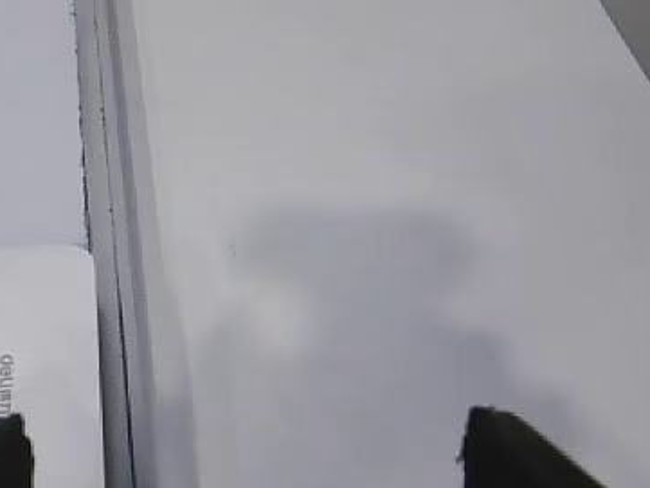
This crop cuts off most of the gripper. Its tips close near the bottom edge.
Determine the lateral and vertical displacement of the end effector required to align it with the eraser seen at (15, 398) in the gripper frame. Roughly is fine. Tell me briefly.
It's 7 cm left and 8 cm down.
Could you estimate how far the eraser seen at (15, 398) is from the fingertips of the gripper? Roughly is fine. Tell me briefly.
The fingertips are 19 cm from the eraser seen at (15, 398).
